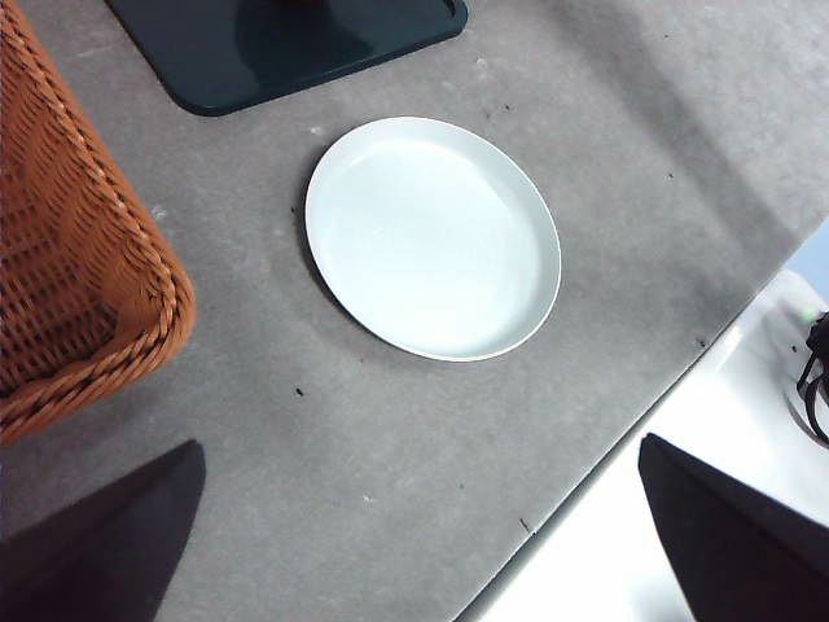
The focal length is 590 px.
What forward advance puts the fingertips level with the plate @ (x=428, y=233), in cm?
30.5cm
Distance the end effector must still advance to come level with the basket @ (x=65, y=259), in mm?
202mm
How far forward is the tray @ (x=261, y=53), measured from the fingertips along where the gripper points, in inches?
13.9in
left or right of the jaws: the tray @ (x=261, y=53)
Left
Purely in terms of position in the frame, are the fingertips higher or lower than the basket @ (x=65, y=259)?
Lower
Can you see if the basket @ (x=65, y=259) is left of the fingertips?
Yes
